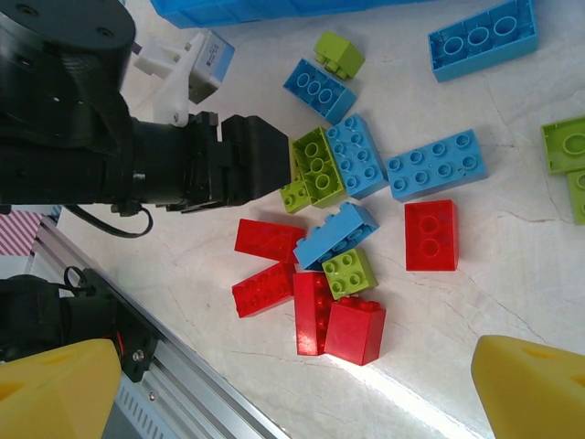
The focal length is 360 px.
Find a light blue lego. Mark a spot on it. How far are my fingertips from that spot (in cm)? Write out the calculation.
Where the fingertips would meet: at (293, 356), depth ≈ 9.3 cm
Light blue lego: at (448, 164), depth ≈ 24.7 cm
Forward = object depth − fingertip depth = 24.7 − 9.3 = 15.4 cm
Right of the fingertips ≈ 10.9 cm
Down from the fingertips ≈ -7.4 cm
Straight-line distance = √(forward² + right² + down²) = √(15.4² + 10.9² + (-7.4)²) = 20.3 cm
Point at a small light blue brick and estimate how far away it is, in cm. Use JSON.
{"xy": [498, 36], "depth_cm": 23.8}
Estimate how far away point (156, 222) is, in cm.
45.9
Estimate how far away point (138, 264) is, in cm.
47.0
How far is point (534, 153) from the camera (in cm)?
23.5
